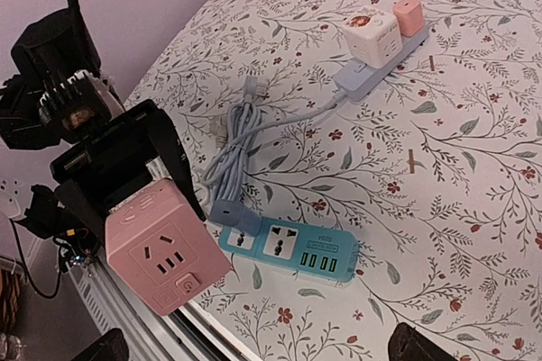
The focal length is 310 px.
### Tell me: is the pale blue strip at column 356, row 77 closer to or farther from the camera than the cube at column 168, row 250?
farther

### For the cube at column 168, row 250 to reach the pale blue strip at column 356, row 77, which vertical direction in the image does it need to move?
up

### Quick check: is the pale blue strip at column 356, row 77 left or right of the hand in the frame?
right

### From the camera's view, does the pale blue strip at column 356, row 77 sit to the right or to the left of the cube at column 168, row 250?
right

